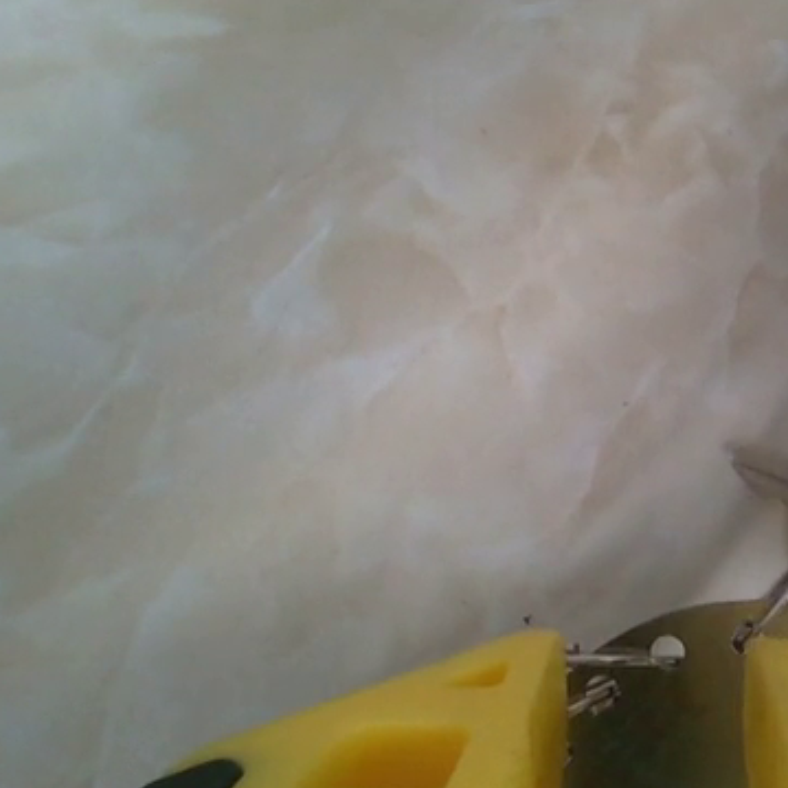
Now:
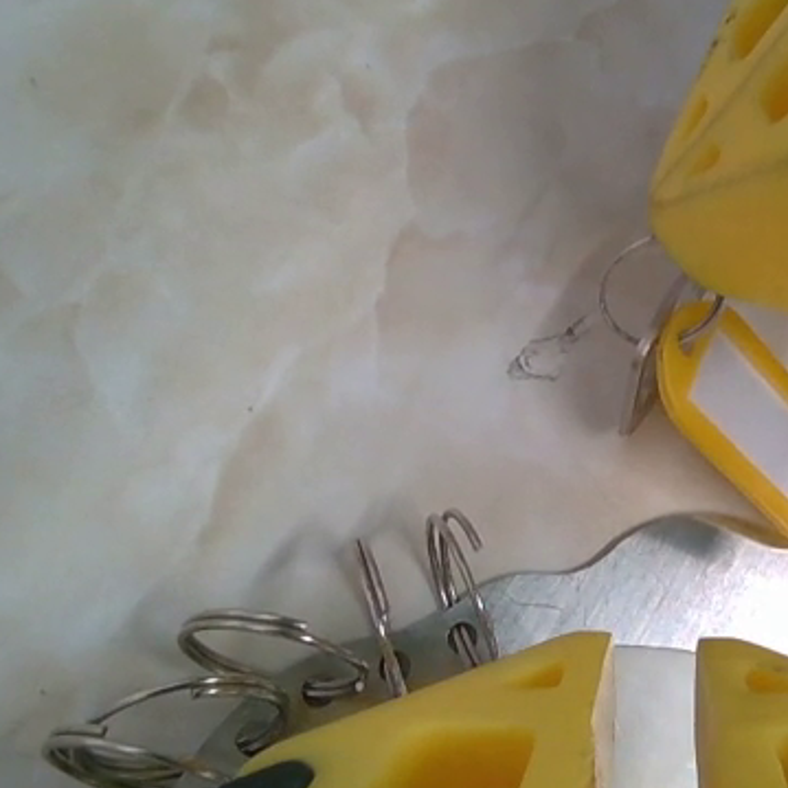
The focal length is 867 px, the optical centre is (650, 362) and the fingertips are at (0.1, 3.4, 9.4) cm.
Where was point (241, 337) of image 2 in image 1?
[622, 345]
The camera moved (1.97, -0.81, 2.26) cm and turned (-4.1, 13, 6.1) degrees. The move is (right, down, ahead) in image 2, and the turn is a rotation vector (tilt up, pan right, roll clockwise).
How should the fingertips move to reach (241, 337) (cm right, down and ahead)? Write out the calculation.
Match in image 1: (622, 345)
Lens distortion: small
With the camera's turn undone = (622, 345) rotated by (4.1, -13, -6.1) degrees = (415, 295)
Disparity in x = 415 - 241 = 174 px
Pixels from centre = 415 - 650 = -235 px
Depth = (focal length * move right - pixels from centre * move ahead) / disparity = (867 * 1.97 - (-235) * 2.26) / 174 = (1707.99 - (-531.1)) / 174 = 2239.09 / 174 = 12.9 cm
Right of the camera = (x - centre x) * depth / focal length = (241 - 650) * 12.9 / 867 = -6.1 cm
Down from the camera = (y - centre y) * depth / focal length = (337 - 362) * 12.9 / 867 = -0.4 cm
Offset = (right, down, depth) - fingertips = (-6.1, -0.4, 12.9) - (0.1, 3.4, 9.4) = (-6.2, -3.8, 3.5) cm
Between the fingers? no
